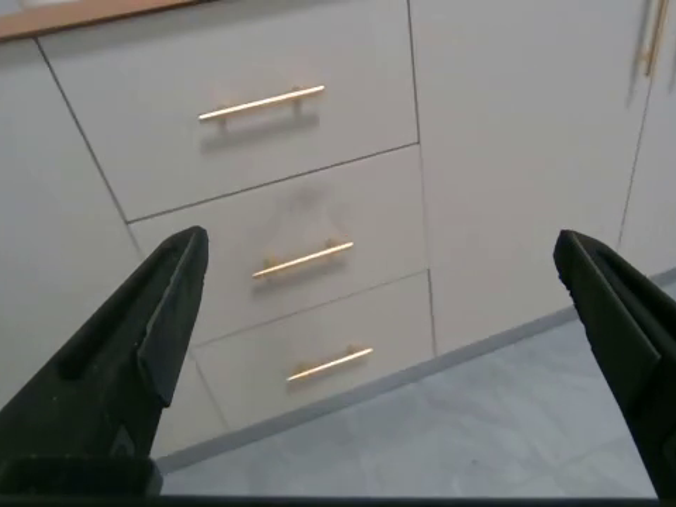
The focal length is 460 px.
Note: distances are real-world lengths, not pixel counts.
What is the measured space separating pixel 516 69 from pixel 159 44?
1.622ft

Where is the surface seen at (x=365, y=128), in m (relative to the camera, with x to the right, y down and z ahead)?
(0.039, -0.176, 0.649)

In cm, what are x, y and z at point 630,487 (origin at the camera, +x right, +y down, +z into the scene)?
(49.2, 39.5, 75.3)

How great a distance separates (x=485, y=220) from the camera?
0.819 meters

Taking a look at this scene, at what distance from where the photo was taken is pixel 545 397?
90.0 centimetres

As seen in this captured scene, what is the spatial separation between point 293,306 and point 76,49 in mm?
461

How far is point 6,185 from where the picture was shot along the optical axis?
0.536 m

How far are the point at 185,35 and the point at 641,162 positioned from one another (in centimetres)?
84.5

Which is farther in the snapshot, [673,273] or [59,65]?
[673,273]

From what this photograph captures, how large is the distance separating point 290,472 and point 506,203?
0.626m

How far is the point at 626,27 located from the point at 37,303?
3.124 ft

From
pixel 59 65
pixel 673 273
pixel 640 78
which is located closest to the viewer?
pixel 59 65

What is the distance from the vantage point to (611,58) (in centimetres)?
72.2

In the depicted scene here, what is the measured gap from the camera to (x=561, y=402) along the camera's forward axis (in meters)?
0.889

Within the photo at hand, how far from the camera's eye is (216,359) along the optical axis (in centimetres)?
78.1

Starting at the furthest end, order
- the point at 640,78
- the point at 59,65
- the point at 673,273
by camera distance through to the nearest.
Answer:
the point at 673,273 > the point at 640,78 > the point at 59,65

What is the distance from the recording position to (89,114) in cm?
52.8

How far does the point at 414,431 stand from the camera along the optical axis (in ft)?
2.880

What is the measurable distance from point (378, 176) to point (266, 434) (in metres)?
0.558

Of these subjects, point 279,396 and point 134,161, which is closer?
point 134,161

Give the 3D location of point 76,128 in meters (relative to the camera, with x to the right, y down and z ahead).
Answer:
(-0.297, -0.142, 0.529)

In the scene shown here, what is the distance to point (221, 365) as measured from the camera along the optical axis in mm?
791
